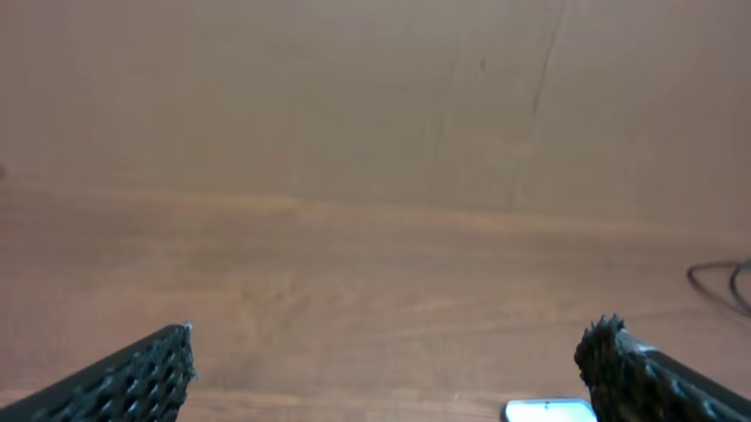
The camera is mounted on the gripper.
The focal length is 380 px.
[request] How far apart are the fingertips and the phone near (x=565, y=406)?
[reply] Something like 11.4in.
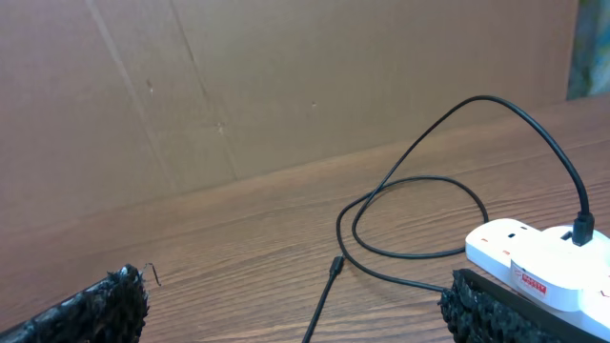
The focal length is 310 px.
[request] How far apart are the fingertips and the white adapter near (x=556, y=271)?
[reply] Something like 8.9in.
